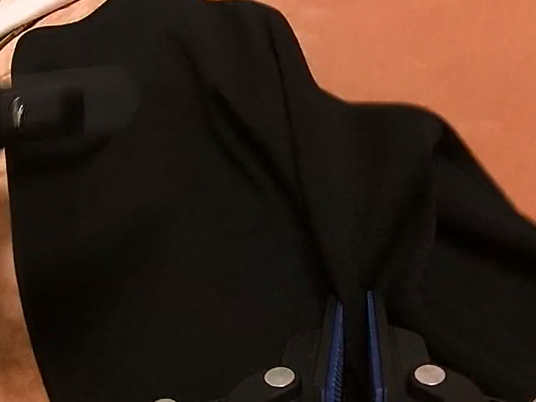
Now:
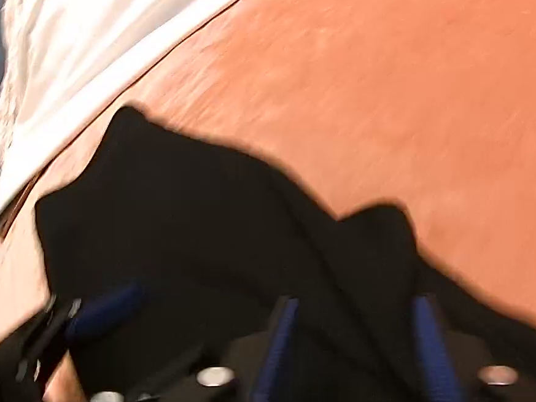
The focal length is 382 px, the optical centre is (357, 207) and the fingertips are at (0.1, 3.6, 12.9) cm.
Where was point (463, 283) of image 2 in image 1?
[499, 187]
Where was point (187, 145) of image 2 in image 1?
[214, 4]
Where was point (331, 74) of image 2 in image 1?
[377, 3]
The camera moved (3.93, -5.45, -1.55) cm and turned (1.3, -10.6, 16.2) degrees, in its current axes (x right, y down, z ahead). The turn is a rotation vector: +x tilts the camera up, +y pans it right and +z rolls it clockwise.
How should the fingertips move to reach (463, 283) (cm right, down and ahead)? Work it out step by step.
Same point in image 1: (499, 187)
Lens distortion: small
Without the rotation = (499, 187) rotated by (-1.3, 10.6, -16.2) degrees = (574, 141)
Parallax in y = 141 − 283 = -142 px
Pixels from centre = 141 − 207 = -66 px
Depth = (focal length × move down − pixels from centre × move ahead) ÷ parallax = (382 × (-5.45) − (-66) × (-1.55)) ÷ (-142) = (-2081.9 − 102.3) ÷ (-142) = -2184.2 ÷ (-142) = 15.4 cm
Right of the camera ≈ 4.5 cm
Down from the camera ≈ 3.2 cm
From the fingertips = (right, down, depth) − fingertips = (4.5, 3.2, 15.4) − (0.1, 3.6, 12.9) = (4.4, -0.4, 2.5) cm
Between the fingers? no
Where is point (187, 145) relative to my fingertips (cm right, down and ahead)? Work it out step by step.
Same point in image 1: (214, 4)
Lens distortion: too large to triangulate
Depth ≈ 28.1 cm
Right of the camera ≈ -13.6 cm
Down from the camera ≈ -5.0 cm
From the fingertips = (right, down, depth) − fingertips = (-13.6, -5.0, 28.1) − (0.1, 3.6, 12.9) = (-13.7, -8.6, 15.2) cm
Between the fingers? no
